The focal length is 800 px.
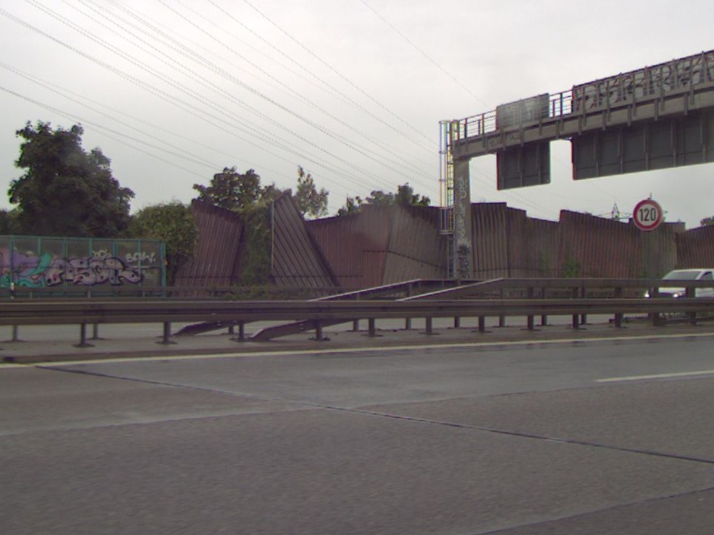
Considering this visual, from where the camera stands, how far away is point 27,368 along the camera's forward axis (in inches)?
367

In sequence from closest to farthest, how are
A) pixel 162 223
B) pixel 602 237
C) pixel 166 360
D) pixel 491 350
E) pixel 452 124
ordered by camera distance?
pixel 166 360 → pixel 491 350 → pixel 162 223 → pixel 452 124 → pixel 602 237

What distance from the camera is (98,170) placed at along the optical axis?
3576 centimetres

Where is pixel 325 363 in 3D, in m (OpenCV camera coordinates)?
(-0.42, 1.20, 10.44)

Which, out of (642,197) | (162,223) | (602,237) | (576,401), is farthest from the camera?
(602,237)

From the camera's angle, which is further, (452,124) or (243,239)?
(452,124)

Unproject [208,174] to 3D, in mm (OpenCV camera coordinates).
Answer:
(-8110, -4820, 42592)

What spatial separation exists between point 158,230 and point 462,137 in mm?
16563

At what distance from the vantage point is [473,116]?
41141mm

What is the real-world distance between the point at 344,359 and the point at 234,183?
32532 millimetres

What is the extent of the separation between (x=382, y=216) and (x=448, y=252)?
12.8ft

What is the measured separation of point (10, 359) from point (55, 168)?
2697cm

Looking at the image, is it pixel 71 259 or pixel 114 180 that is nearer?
pixel 71 259

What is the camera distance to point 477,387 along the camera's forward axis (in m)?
9.08

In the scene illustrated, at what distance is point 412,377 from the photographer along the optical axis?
9.35m

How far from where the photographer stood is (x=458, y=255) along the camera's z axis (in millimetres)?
42006

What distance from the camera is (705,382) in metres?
9.94

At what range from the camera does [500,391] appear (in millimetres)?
8831

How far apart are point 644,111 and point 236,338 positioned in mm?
24691

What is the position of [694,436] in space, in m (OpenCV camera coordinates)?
(2.79, 1.35, 6.92)

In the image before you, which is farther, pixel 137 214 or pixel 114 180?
pixel 114 180

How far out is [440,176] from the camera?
41.3 meters

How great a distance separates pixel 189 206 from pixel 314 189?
14080mm
